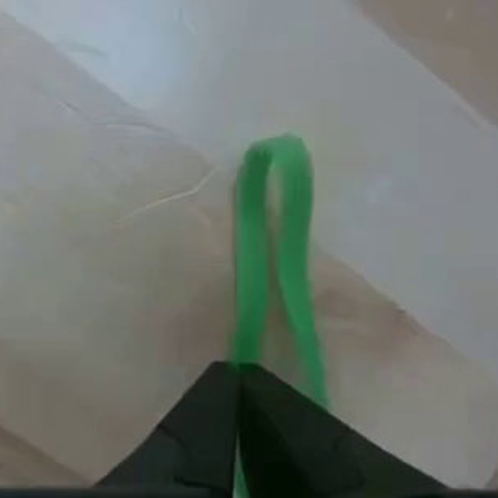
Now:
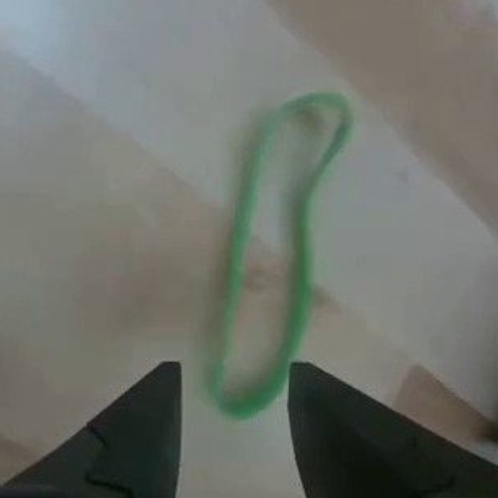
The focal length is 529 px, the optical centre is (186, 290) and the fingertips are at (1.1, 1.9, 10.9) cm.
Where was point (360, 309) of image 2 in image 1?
[461, 343]
